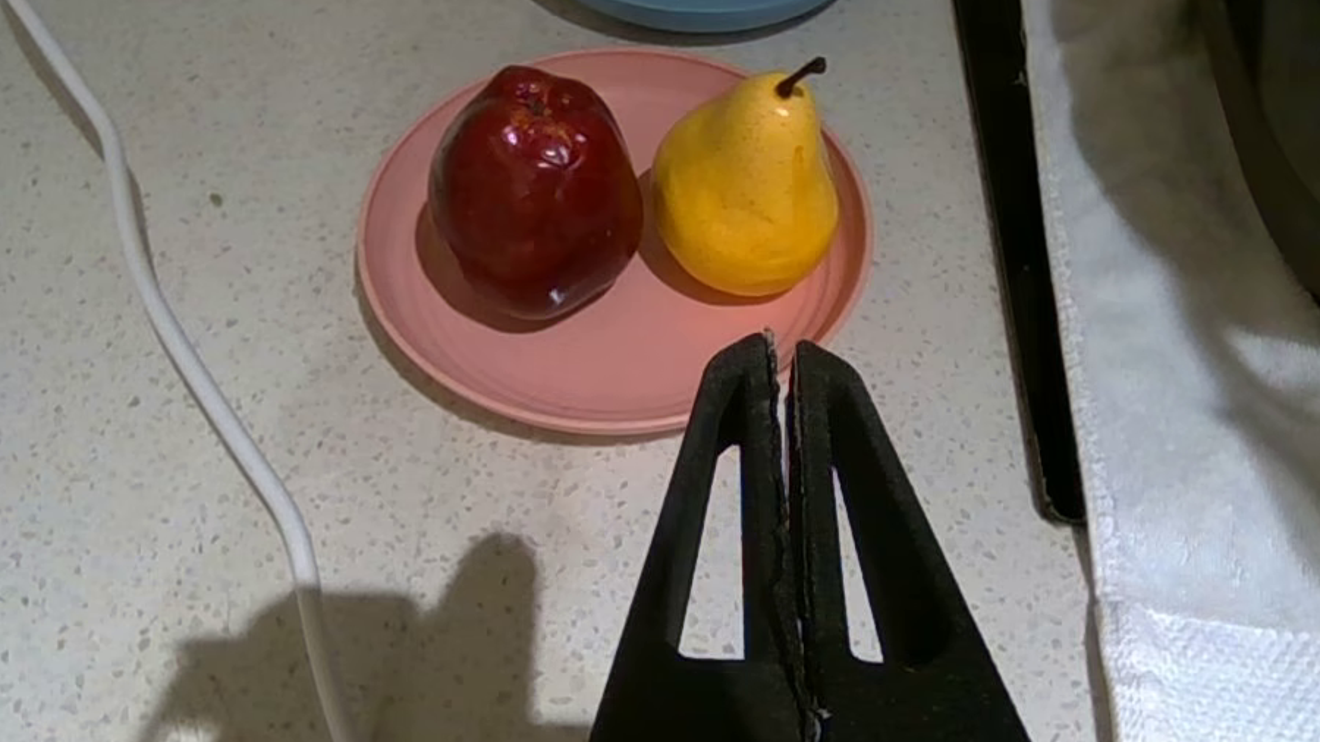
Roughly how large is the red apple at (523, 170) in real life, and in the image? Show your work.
Actual span: about 7.3 cm
Edges: (478, 96), (598, 294)
Span in the image = sqrt((598 - 478)^2 + (294 - 96)^2) = 232 px
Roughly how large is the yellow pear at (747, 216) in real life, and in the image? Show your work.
Actual span: about 7.2 cm
Edges: (736, 85), (755, 295)
Span in the image = sqrt((755 - 736)^2 + (295 - 85)^2) = 211 px
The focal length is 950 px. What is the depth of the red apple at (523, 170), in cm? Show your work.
Depth = focal length * actual span / span in the image = 950 * 7.3 / 232 = 29.9 cm
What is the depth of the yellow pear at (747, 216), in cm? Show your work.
Depth = focal length * actual span / span in the image = 950 * 7.2 / 211 = 32.4 cm
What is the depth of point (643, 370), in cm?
33.4
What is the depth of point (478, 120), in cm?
28.6
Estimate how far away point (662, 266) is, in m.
0.359
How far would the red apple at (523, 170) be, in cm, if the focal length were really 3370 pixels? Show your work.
Depth = focal length * actual span / span in the image = 3370 * 7.3 / 232 = 106.0 cm
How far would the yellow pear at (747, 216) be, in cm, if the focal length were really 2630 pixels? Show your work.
Depth = focal length * actual span / span in the image = 2630 * 7.2 / 211 = 89.7 cm
